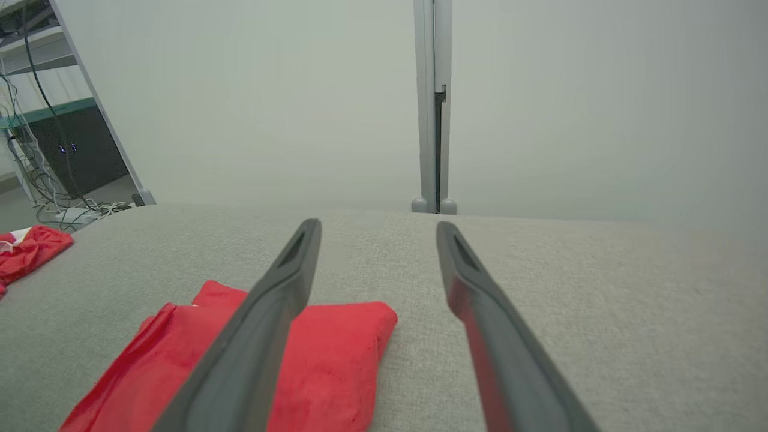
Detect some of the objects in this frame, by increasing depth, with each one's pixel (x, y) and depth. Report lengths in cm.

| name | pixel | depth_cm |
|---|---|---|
| red cloth | [327, 378] | 17.4 |
| black cabinet | [96, 161] | 173.7 |

